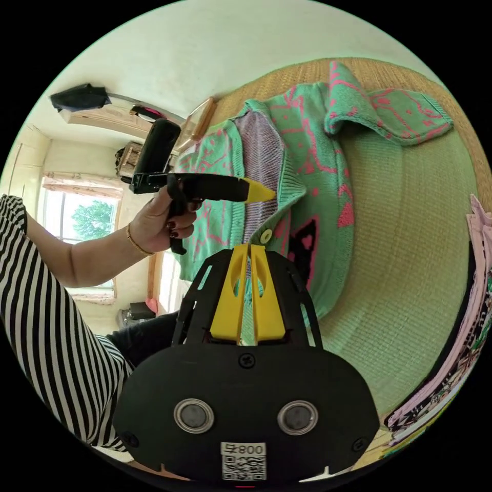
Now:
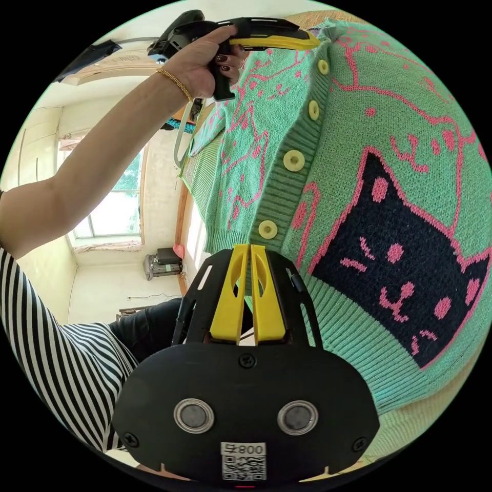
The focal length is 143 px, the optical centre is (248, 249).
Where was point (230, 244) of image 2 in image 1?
[191, 271]
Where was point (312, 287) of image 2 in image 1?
hidden
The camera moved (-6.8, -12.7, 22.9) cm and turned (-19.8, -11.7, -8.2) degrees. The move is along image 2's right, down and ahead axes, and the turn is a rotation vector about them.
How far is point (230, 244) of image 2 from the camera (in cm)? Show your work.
Match in image 1: (191, 271)
Lens distortion: small
With the camera's turn undone = (191, 271) rotated by (19.8, 11.7, 8.2) degrees = (223, 215)
Parallax in y = 215 - 244 = -29 px
Pixels from centre = 215 - 249 = -34 px
Depth = (focal length * move down - pixels from centre * move ahead) / parallax = (143 * (-12.7) - (-34) * 22.9) / (-29) = (-1816.1 - (-778.6)) / (-29) = -1037.5 / (-29) = 35.8 cm
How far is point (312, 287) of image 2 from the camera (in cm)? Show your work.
Match in image 1: hidden, so can't triangulate
Estimated depth ~ 20.2 cm
